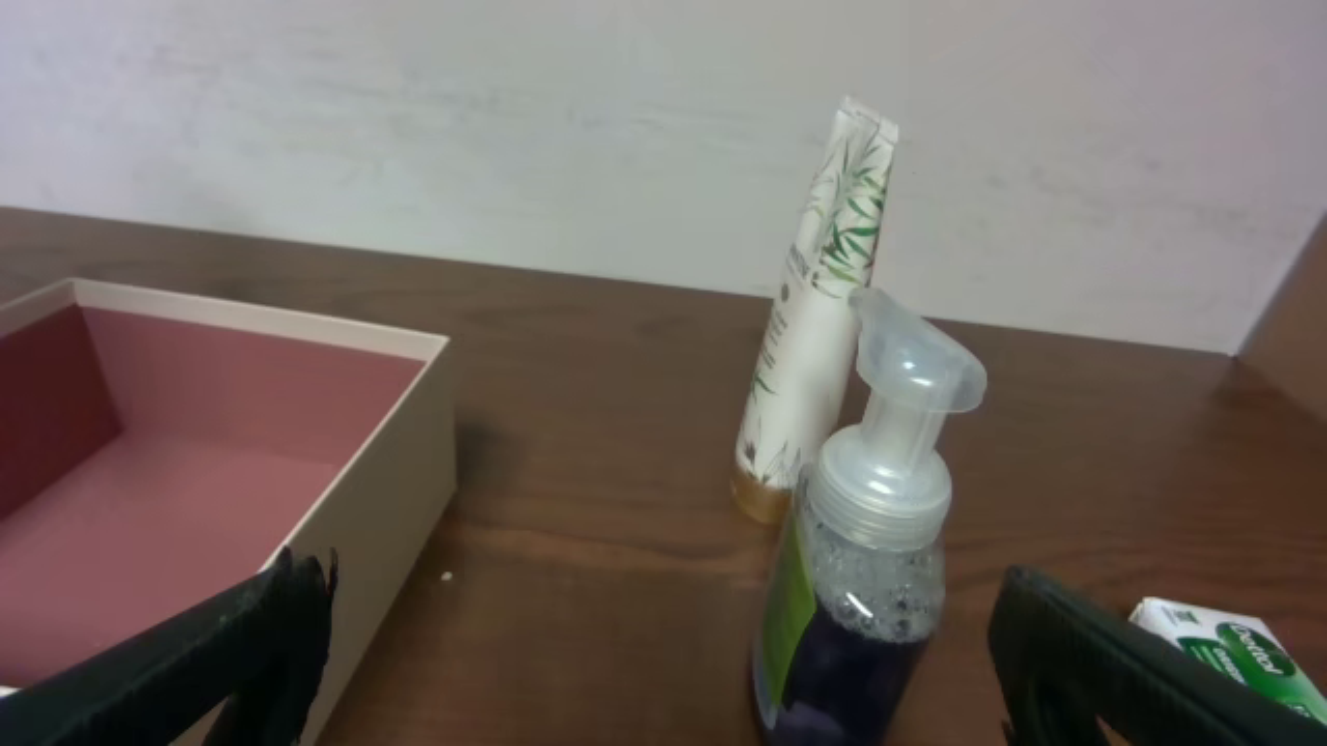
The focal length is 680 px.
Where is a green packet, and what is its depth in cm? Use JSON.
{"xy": [1224, 639], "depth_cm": 28.3}
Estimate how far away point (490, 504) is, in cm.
34.9
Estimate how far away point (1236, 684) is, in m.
0.07
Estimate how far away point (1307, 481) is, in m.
0.45
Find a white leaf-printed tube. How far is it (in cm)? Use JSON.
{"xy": [795, 400], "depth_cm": 31.9}
